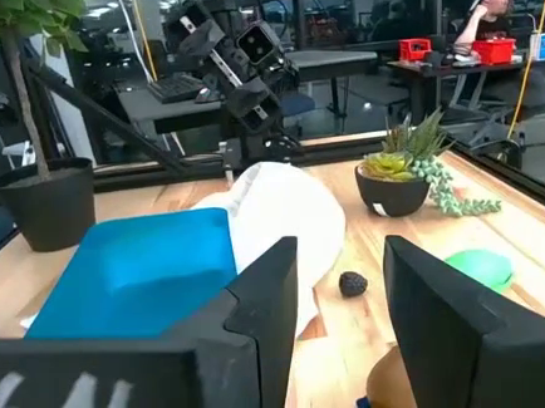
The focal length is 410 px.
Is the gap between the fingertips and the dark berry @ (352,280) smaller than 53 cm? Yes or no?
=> yes
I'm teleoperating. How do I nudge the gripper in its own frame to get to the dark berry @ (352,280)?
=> 3.1 cm right, 16.7 cm down, 23.4 cm forward
